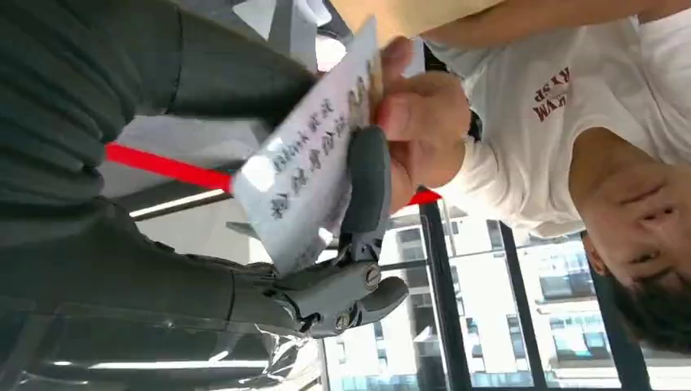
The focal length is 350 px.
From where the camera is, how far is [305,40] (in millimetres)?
1349

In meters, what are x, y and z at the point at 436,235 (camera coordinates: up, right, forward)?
(-0.333, 0.812, 3.178)

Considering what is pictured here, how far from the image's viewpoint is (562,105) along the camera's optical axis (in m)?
0.547

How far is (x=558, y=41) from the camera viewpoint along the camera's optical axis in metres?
0.557

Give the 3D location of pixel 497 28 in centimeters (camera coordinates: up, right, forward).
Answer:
(25.9, 23.0, 53.1)

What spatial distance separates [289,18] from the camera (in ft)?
4.108

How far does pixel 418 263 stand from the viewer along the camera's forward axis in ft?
10.829

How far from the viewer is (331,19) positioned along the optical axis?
1.510m

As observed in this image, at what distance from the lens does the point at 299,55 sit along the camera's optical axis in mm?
1282

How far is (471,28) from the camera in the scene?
21.56 inches

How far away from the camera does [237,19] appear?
4.754ft
